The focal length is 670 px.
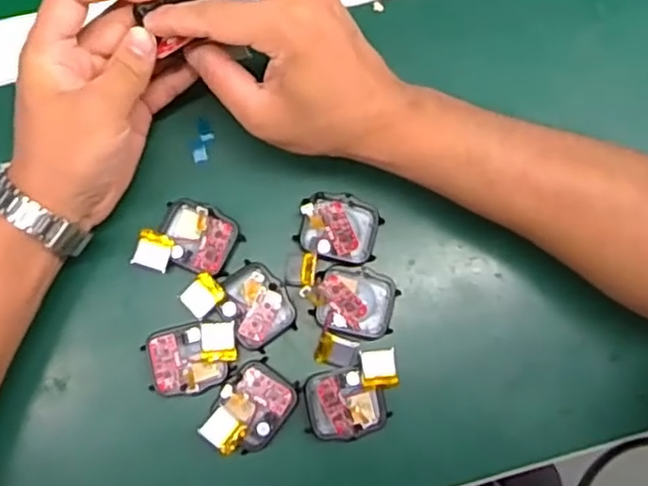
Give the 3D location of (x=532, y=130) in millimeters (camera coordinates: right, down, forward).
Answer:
(110, -59, 353)

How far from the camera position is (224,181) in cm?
40.5

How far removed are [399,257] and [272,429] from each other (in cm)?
12.5

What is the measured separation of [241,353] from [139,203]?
0.348 feet

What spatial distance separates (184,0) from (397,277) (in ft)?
0.64

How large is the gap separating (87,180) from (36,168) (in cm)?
2.4

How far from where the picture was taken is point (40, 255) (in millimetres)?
341

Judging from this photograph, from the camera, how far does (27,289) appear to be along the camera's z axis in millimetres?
341

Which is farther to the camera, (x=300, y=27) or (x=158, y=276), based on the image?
(x=158, y=276)

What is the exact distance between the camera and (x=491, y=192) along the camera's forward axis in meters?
0.34

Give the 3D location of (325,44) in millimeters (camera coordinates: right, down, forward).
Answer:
(1, -94, 315)

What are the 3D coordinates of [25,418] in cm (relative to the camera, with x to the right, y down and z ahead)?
(-16.7, 9.9, 37.5)

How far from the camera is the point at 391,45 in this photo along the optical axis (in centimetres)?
41.4

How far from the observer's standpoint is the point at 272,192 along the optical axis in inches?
16.01

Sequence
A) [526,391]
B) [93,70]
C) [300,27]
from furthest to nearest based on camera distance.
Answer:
[526,391]
[93,70]
[300,27]

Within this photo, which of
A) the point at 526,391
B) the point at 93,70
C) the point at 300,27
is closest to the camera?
the point at 300,27

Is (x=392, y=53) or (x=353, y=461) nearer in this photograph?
(x=353, y=461)

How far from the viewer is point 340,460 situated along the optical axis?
0.38m

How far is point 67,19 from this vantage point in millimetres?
324

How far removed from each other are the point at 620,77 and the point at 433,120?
155 millimetres

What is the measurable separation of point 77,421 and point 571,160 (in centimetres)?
30.2

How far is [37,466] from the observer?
14.54 inches
